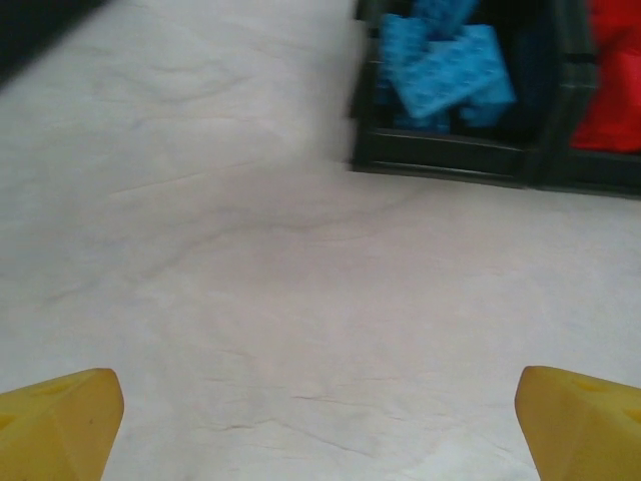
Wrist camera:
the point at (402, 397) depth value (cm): 23.6
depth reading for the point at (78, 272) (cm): 24.1
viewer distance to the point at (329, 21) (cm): 31.1
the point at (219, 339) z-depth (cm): 23.7
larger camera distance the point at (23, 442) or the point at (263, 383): point at (263, 383)
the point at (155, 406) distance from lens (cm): 22.4
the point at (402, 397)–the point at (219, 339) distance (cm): 11.5
